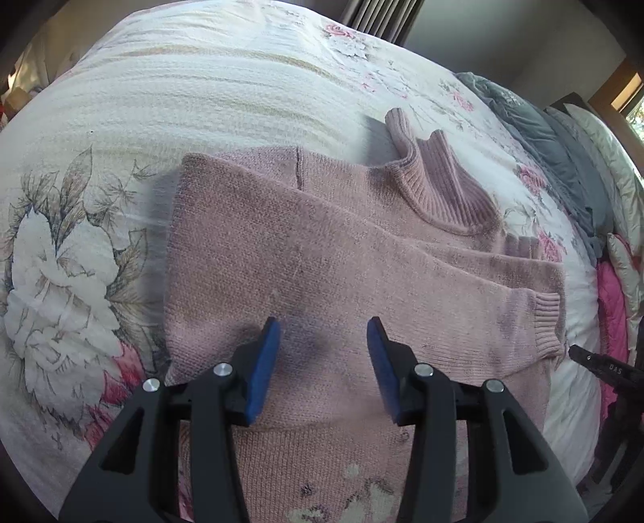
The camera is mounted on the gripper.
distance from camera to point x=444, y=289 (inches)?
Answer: 7.3 inches
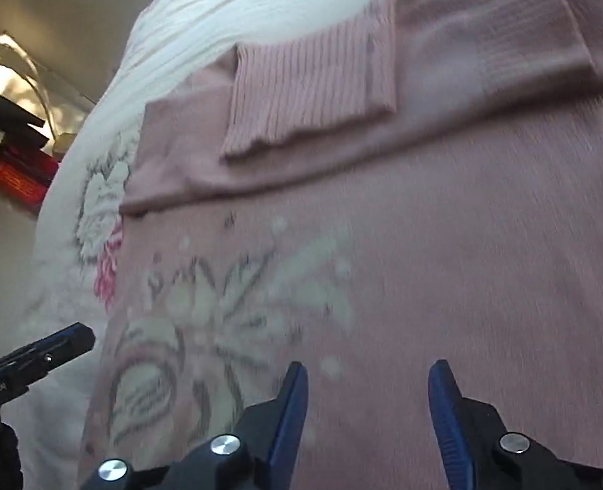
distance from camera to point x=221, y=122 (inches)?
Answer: 14.4 inches
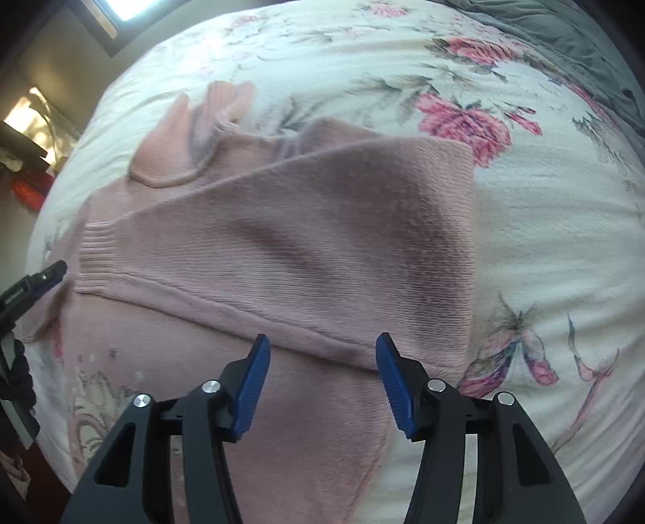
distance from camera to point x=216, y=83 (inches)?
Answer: 8.9 inches
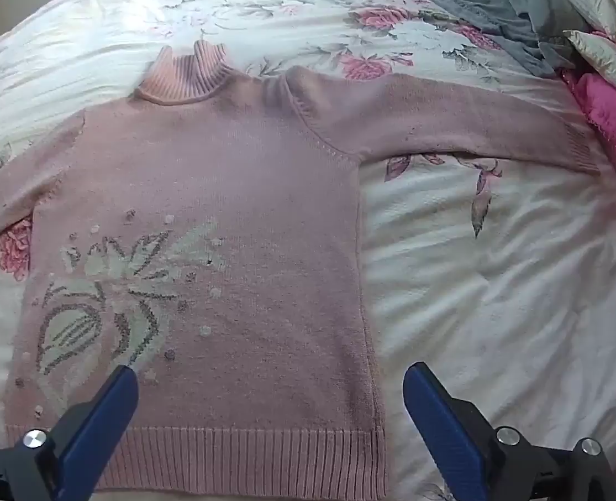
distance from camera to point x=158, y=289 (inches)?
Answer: 13.6 inches
